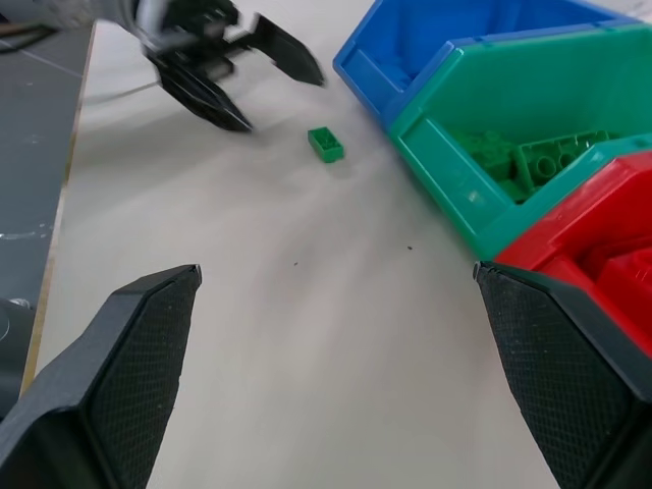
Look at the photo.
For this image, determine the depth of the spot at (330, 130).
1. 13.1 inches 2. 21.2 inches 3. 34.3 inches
1
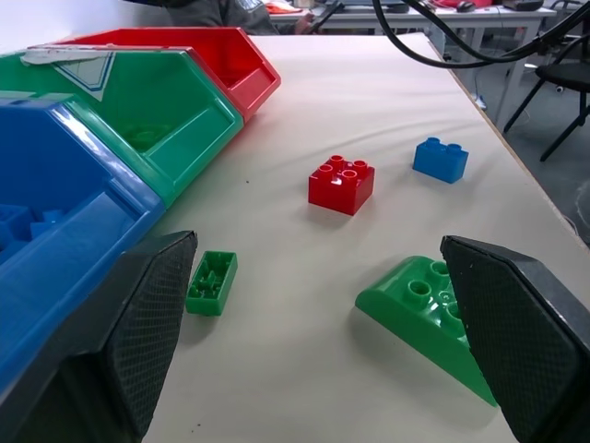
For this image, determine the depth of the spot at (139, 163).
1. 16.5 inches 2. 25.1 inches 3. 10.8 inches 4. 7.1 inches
4
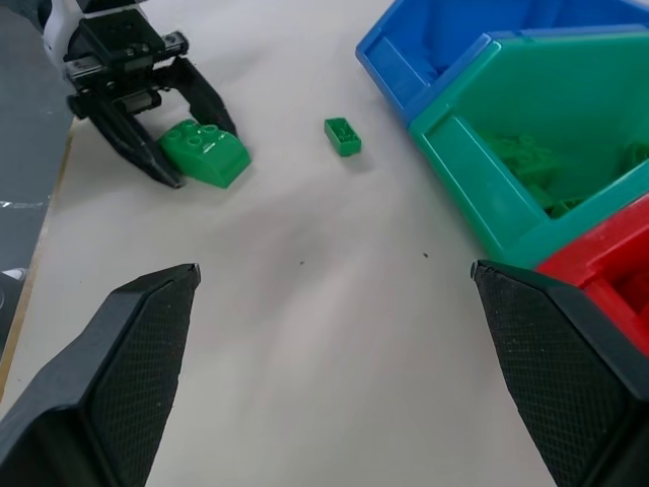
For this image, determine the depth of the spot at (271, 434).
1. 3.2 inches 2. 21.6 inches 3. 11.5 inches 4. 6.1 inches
4
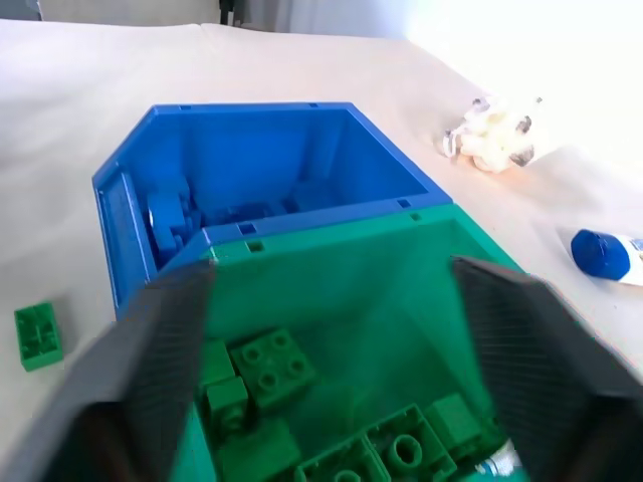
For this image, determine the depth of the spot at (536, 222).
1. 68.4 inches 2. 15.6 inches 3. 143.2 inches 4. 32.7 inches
2
